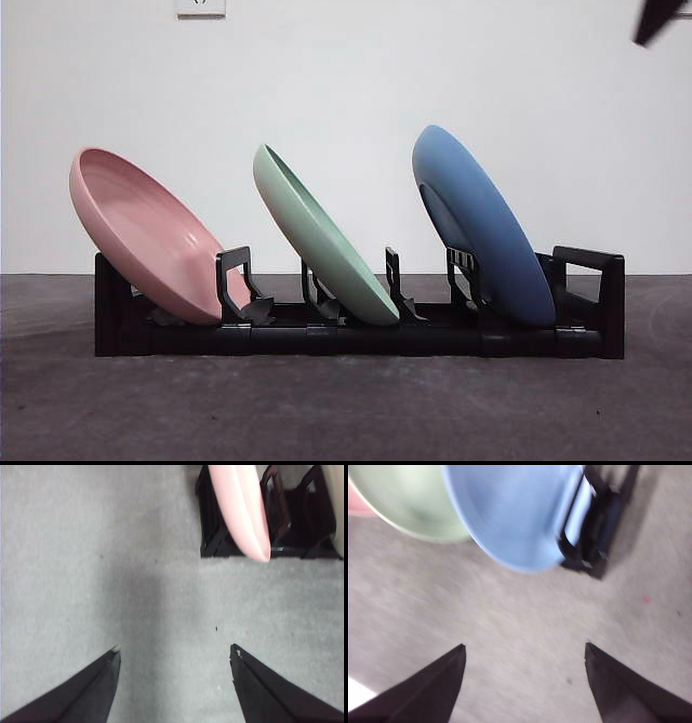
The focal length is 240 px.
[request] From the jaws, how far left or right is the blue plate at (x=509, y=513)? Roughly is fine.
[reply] 0.02m to the left, more or less.
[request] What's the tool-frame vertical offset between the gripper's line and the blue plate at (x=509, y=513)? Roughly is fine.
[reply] Looks like 0.06m up.
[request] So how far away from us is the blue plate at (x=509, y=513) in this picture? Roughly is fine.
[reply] About 0.28m from the camera.
